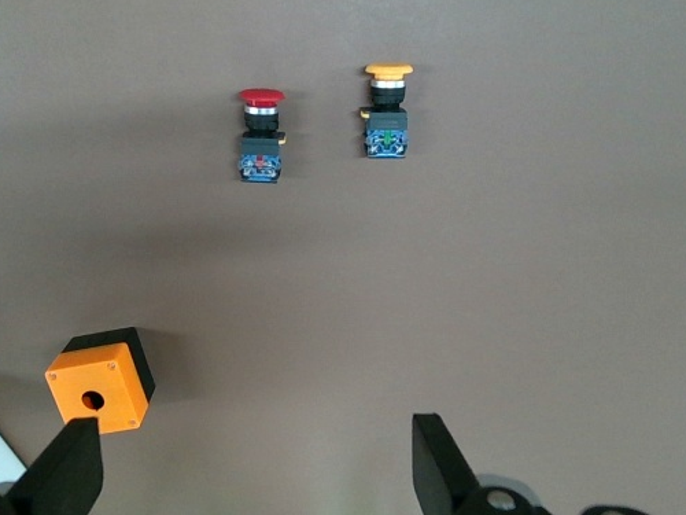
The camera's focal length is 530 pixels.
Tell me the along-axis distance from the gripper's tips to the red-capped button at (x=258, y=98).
Around 29 cm to go.

